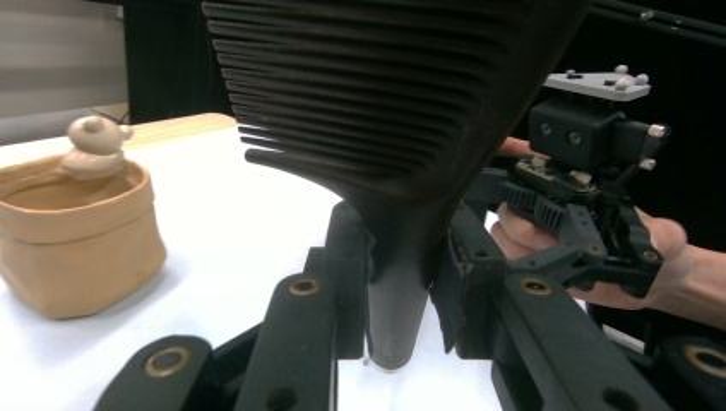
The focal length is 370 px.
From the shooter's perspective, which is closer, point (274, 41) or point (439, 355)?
point (274, 41)

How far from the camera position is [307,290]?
0.070 metres

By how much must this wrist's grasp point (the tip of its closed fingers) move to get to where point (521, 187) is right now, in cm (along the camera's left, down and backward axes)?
(-8.3, -1.8, -10.5)

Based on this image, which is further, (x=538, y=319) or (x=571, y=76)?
(x=571, y=76)

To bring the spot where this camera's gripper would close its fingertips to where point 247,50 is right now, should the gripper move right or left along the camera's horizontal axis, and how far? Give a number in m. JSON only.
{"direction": "left", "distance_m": 0.032}

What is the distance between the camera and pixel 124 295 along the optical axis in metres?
0.234

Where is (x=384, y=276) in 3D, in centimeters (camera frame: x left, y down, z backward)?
(-0.5, 1.8, -9.6)

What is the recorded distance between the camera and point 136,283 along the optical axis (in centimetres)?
23.8

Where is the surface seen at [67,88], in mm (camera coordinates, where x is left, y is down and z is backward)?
(1060, -422, -1320)

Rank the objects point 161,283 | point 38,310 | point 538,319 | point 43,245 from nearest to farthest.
point 538,319, point 43,245, point 38,310, point 161,283

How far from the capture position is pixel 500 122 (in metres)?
0.065

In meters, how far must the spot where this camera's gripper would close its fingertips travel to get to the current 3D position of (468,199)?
0.129

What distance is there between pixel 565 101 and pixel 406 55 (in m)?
0.185

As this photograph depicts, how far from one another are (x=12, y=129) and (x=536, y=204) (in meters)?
1.812

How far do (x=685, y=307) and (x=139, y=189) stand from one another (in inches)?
14.44

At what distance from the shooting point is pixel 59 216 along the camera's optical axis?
183 millimetres

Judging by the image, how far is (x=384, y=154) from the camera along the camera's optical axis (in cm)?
7.6

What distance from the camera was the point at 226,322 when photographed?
245mm

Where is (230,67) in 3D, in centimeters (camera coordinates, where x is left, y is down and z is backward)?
(2.7, -2.8, -7.5)

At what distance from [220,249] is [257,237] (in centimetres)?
3.6

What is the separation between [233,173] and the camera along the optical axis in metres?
0.422

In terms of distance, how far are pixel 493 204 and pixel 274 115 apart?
7.15 inches

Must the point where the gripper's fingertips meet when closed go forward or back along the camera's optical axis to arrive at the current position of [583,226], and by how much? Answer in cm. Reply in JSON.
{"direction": "forward", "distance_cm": 6.3}

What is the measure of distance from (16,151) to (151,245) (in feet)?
0.908

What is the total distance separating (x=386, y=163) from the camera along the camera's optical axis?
7.6 centimetres

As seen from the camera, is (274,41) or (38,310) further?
(38,310)

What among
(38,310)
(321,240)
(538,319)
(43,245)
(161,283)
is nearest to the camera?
(538,319)
